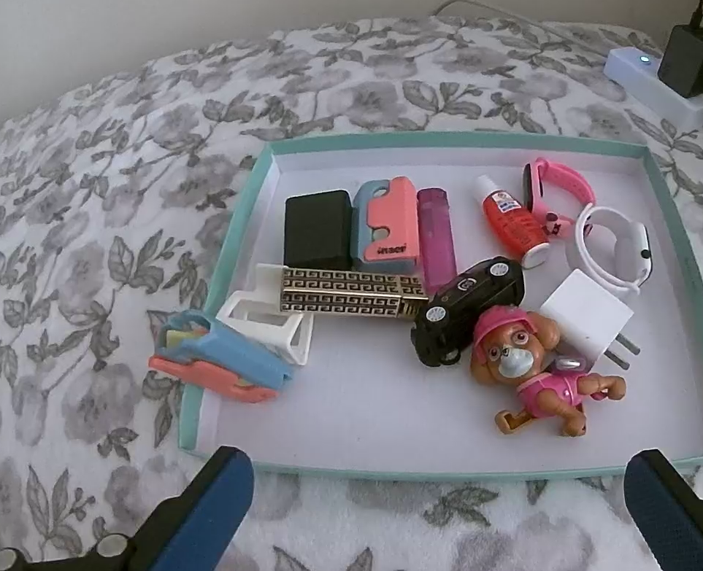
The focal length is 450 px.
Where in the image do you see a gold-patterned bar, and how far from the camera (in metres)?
(351, 294), 0.235 metres

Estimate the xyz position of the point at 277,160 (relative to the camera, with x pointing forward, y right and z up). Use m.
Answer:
(0.338, -0.060, 0.097)

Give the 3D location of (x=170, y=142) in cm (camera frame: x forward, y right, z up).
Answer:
(41.6, -18.7, 14.4)

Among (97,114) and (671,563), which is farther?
(97,114)

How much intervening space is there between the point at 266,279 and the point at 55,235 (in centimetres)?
29.0

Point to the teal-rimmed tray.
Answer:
(690,276)

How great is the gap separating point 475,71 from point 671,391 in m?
0.340

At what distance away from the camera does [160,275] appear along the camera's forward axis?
0.317m

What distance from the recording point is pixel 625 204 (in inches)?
10.83

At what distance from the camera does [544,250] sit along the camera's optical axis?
0.821 feet

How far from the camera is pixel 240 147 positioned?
0.380 m

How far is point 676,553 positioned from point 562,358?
144 millimetres

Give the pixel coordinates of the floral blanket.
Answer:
(63, 273)

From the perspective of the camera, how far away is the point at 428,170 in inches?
12.61

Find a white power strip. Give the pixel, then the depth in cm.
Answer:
[654, 87], 32.4 cm

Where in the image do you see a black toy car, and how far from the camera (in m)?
(468,302), 0.221 m

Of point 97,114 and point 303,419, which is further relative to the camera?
point 97,114

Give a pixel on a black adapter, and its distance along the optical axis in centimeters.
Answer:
[690,57], 27.2 centimeters

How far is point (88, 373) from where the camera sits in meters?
0.283

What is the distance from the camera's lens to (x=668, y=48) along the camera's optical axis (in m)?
0.290

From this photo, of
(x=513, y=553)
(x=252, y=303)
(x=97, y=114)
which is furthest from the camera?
(x=97, y=114)

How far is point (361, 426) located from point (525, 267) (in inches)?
5.28

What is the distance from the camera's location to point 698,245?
0.817ft
